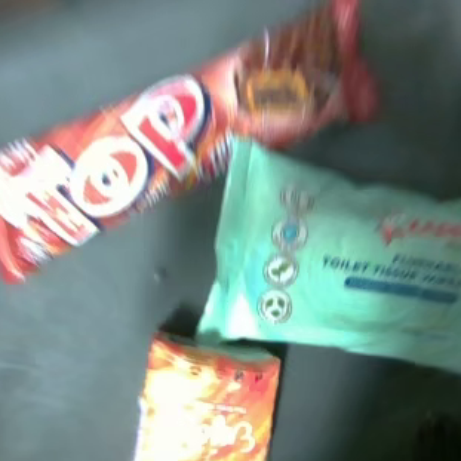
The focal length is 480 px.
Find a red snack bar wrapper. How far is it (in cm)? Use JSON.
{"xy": [57, 187], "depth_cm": 18.7}
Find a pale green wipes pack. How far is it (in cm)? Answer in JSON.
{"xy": [360, 267], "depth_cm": 19.6}
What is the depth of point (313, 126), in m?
0.203
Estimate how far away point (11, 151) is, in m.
0.187
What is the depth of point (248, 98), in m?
0.193
